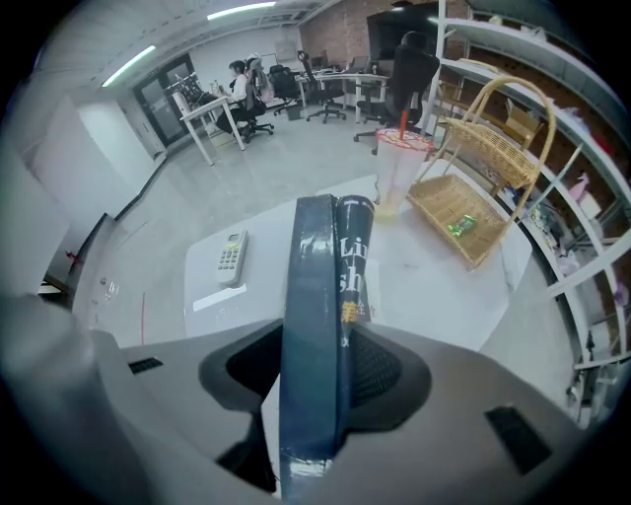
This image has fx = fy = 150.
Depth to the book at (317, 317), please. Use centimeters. Close to 7.9 centimeters.
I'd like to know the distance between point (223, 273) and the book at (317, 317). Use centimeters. Looks like 26.5 centimeters.
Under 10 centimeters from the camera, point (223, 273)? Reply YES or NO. NO.
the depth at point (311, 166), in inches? Estimated at 49.4 inches.
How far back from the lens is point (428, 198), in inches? Approximately 12.5 inches.
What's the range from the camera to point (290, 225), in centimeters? Point (290, 225) sits about 33.8 centimeters away.
